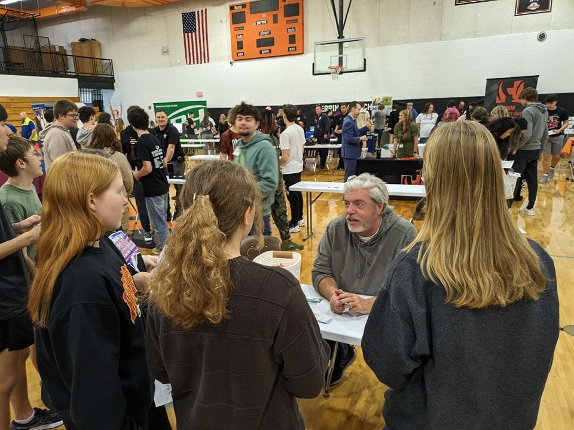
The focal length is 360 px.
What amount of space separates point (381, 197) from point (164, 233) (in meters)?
2.89

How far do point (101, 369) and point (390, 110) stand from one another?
11019 millimetres

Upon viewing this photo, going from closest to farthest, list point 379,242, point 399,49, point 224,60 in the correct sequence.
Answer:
point 379,242
point 399,49
point 224,60

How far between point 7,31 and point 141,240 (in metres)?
17.3

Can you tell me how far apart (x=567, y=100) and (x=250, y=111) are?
10.1m

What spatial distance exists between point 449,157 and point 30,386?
283 cm

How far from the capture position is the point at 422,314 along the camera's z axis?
874 millimetres

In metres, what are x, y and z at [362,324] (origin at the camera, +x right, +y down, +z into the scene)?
(0.34, 0.50, 1.63)

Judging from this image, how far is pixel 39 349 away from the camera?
3.73 ft

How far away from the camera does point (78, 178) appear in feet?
3.51

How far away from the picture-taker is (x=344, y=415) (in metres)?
2.00

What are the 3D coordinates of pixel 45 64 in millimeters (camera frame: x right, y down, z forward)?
(-10312, -6411, 15344)

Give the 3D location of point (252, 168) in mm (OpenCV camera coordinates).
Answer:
(-327, -439, 3369)

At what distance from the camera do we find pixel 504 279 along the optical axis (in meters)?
0.83

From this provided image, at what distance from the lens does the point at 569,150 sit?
30.5 ft

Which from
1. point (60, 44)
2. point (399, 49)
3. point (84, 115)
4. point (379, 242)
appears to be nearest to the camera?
point (379, 242)

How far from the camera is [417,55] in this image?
10.5 metres

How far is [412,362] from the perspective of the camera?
93 centimetres

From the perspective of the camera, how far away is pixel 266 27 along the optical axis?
1202cm

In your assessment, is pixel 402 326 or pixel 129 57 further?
pixel 129 57

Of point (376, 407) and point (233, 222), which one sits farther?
point (376, 407)

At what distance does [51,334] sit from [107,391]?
0.21 meters
